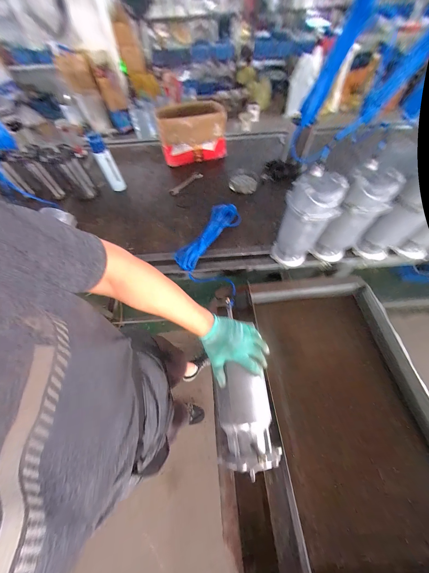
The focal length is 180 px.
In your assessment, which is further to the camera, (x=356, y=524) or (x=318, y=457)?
(x=318, y=457)

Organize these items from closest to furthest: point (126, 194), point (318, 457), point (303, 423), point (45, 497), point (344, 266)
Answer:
point (45, 497), point (318, 457), point (303, 423), point (344, 266), point (126, 194)

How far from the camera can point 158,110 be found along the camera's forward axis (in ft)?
3.829

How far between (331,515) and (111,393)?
0.700m

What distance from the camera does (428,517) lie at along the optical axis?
0.446 meters

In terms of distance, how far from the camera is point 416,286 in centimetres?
141.0

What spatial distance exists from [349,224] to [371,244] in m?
0.176

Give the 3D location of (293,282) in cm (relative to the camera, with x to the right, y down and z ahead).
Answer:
(29.4, -1.7, 68.9)

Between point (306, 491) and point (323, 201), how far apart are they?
0.833 m

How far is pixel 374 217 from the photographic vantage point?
54.4cm

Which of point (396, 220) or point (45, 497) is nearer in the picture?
point (45, 497)

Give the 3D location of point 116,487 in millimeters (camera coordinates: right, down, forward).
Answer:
(-145, 298, 275)

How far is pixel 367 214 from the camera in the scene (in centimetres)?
53.9

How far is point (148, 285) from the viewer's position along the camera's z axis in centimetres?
33.5

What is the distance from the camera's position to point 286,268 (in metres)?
0.716

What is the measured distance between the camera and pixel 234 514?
40.9cm

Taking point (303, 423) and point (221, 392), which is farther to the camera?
point (303, 423)

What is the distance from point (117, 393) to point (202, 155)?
1.218m

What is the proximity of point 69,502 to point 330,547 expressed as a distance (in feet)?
2.195

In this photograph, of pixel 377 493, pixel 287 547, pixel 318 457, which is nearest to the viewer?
pixel 287 547

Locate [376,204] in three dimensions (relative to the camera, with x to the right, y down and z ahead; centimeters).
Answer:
(45.6, -23.1, 52.1)

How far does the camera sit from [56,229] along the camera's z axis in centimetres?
23.6

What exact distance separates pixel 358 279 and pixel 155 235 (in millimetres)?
825
